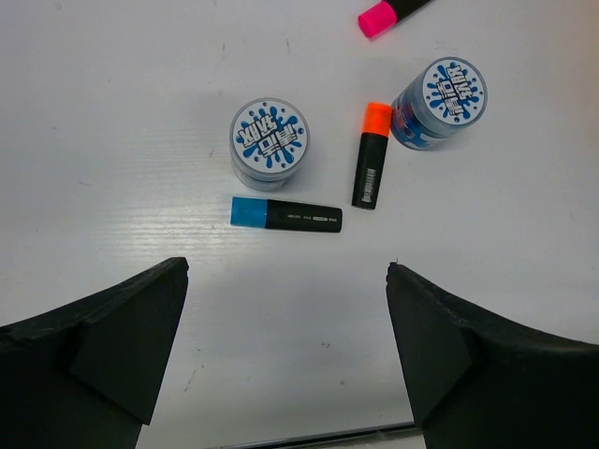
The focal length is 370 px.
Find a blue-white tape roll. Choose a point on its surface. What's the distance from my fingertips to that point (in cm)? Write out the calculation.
Where the fingertips would meet: pixel (284, 269), depth ~ 14.9 cm
Blue-white tape roll: pixel (270, 142), depth ~ 28.7 cm
Forward = object depth - fingertip depth = 28.7 - 14.9 = 13.8 cm
Right of the fingertips ~ -1.7 cm
Down from the fingertips ~ -8.3 cm
Distance = sqrt(forward**2 + right**2 + down**2) = sqrt(13.8**2 + (-1.7)**2 + (-8.3)**2) = 16.2 cm
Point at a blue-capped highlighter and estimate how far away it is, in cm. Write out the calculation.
Location: (285, 213)
Edge pixels: (230, 210), (342, 221)
Apparent size = sqrt((342 - 230)**2 + (221 - 210)**2) = 113 px
Real size ~ 10.5 cm
Distance = focal length * real size / apparent size = 370 * 10.5 / 113 = 34.4 cm
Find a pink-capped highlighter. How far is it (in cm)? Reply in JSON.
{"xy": [388, 14], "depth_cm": 36.9}
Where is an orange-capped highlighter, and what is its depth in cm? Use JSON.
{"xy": [372, 155], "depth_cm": 35.6}
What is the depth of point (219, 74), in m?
0.353
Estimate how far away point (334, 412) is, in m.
0.348
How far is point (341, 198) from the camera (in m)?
0.363
